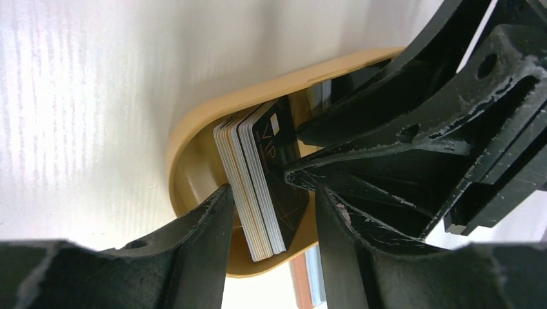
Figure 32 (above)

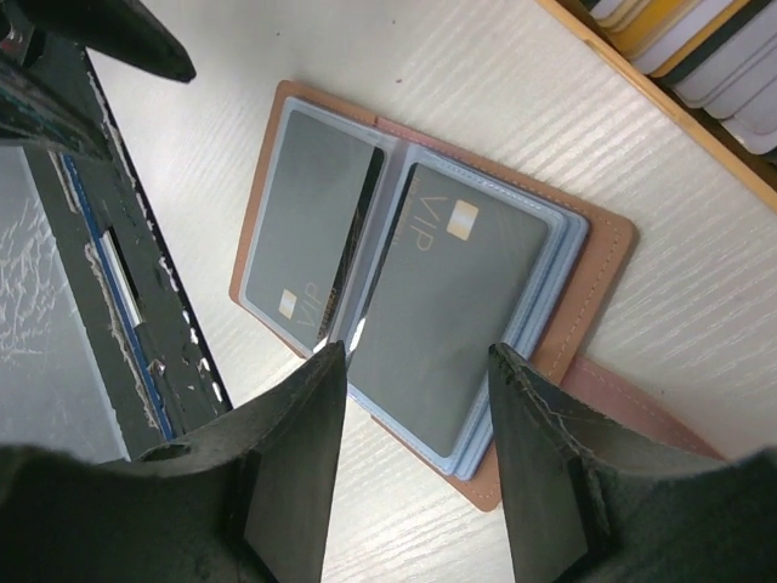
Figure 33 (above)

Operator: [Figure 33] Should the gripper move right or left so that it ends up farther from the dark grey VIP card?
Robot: left
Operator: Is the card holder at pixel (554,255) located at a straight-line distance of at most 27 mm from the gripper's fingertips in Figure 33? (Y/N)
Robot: N
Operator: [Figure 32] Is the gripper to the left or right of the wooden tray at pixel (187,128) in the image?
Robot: right
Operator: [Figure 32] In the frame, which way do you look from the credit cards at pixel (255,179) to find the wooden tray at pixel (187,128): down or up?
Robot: up
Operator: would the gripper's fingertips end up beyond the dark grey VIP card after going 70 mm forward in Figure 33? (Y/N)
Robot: Y
